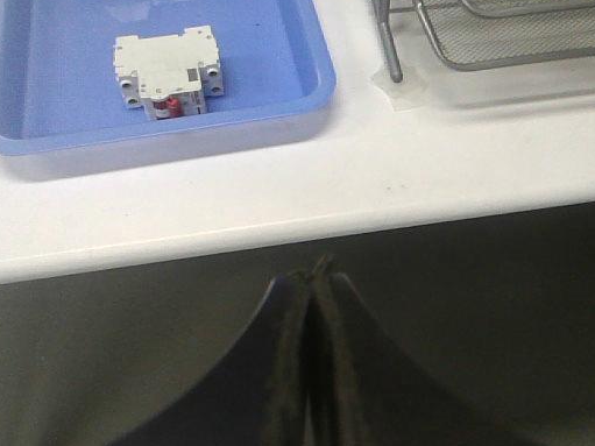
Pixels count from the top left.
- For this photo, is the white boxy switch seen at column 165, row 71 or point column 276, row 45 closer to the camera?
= white boxy switch seen at column 165, row 71
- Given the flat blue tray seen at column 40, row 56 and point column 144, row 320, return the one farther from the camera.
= point column 144, row 320
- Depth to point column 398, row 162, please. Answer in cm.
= 41.9
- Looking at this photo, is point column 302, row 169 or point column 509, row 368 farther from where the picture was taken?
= point column 509, row 368
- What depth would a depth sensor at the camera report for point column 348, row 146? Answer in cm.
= 42.7
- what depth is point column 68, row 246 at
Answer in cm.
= 38.6
